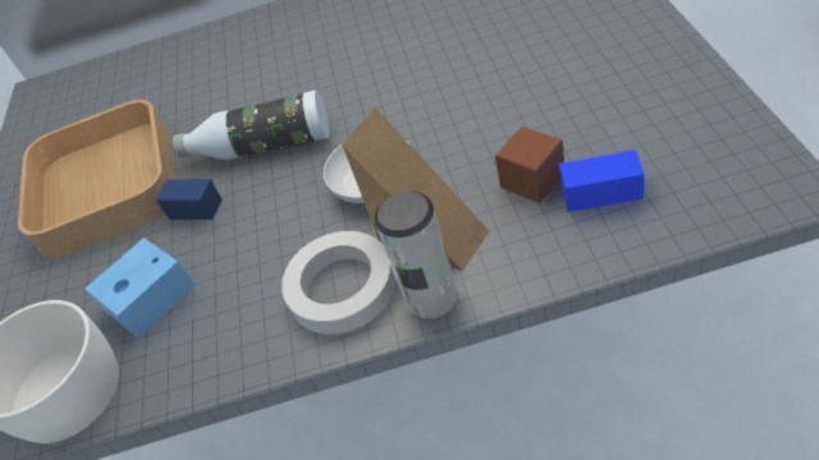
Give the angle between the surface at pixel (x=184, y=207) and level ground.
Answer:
approximately 90°
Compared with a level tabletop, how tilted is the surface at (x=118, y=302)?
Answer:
approximately 0°
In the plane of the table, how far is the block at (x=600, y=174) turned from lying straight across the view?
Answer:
approximately 2°
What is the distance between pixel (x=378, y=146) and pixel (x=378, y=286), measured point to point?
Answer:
approximately 0.139 m
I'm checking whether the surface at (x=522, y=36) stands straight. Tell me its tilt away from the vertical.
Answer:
approximately 90°
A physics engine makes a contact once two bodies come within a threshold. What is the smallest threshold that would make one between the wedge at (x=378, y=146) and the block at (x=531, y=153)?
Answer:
approximately 0.057 m
